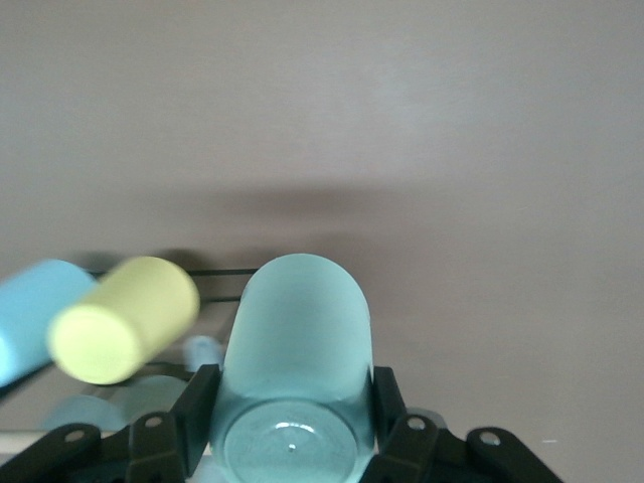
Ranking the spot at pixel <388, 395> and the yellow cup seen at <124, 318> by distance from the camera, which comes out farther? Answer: the yellow cup seen at <124, 318>
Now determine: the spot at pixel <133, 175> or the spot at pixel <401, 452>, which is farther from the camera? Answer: the spot at pixel <133, 175>
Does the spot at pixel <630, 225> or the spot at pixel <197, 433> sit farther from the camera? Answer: the spot at pixel <630, 225>
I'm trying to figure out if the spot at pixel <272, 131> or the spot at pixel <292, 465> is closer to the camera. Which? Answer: the spot at pixel <292, 465>
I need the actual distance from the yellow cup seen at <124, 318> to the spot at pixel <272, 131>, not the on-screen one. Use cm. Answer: 20.8cm
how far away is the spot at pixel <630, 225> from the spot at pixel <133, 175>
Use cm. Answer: 48.8cm
